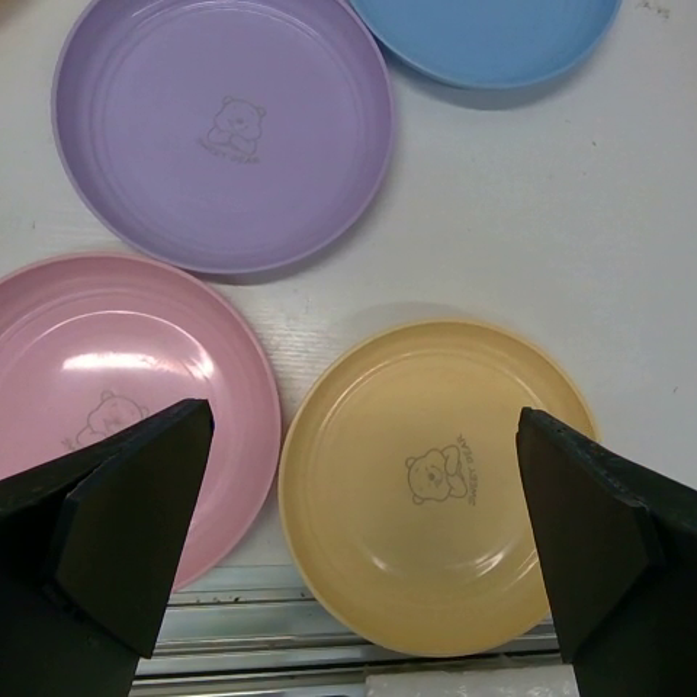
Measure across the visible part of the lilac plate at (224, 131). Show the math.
Real size ≈ 19.8 cm
Opposite edges: (55, 137), (392, 137)
Size in the image = 392 - 55 = 337 px
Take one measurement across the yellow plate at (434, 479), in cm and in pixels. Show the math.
Real size ≈ 20.0 cm
Opposite edges: (385, 647), (471, 322)
Size in the image = √((471 - 385)² + (647 - 322)²) = 336 px
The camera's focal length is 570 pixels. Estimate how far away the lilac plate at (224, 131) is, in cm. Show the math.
Depth = focal length · real size / size in the image = 570 · 19.8 / 337 = 33.5 cm
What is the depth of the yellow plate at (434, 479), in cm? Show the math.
Depth = focal length · real size / size in the image = 570 · 20.0 / 336 = 33.9 cm
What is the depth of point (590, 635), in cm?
9.6
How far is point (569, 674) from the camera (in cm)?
10.7
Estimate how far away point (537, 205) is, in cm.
38.3
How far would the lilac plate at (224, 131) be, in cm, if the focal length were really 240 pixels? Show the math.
Depth = focal length · real size / size in the image = 240 · 19.8 / 337 = 14.1 cm
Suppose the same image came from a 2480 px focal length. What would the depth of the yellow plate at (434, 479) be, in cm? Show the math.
Depth = focal length · real size / size in the image = 2480 · 20.0 / 336 = 147.6 cm
